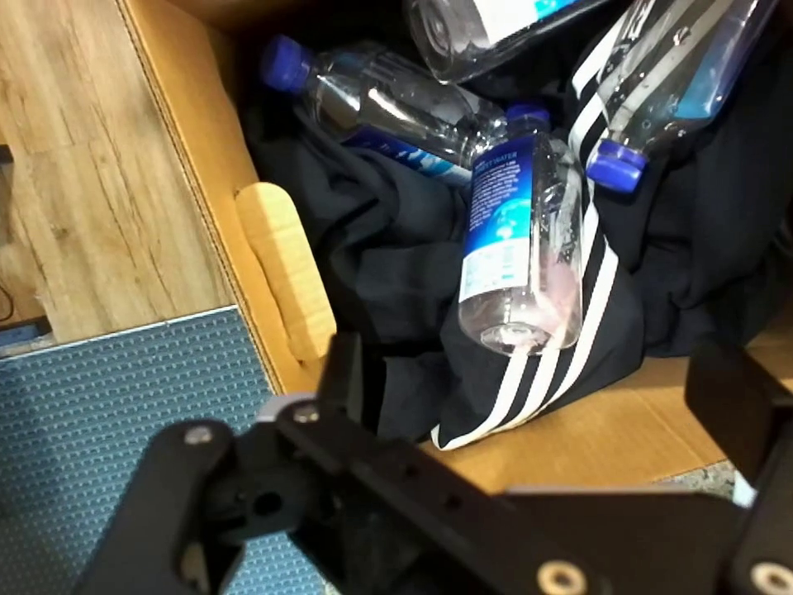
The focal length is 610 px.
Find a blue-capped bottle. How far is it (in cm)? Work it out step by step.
Location: (686, 38)
Edge pixels: (612, 52), (720, 109)
Apparent size = sqrt((720 - 612)**2 + (109 - 52)**2) = 122 px
Physical size ~ 7.0 cm
Depth = focal length * physical size / apparent size = 610 * 7.0 / 122 = 35.0 cm
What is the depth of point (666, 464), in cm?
33.1
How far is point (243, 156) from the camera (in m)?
0.37
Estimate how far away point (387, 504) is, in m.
0.09
